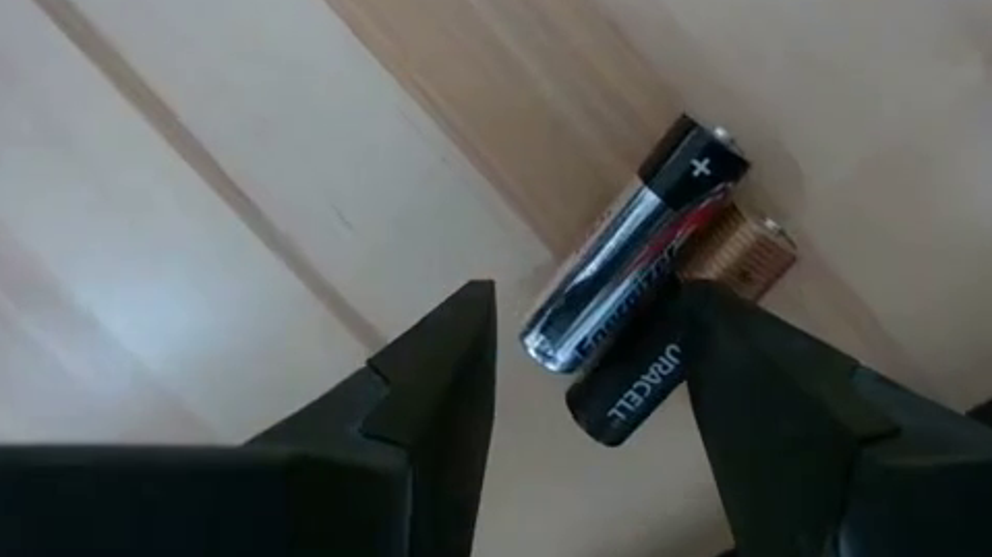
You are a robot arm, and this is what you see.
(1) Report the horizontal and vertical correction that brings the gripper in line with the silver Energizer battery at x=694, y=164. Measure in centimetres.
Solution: right 1.5 centimeters / up 2.4 centimeters
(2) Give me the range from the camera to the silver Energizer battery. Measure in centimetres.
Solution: about 10.2 centimeters
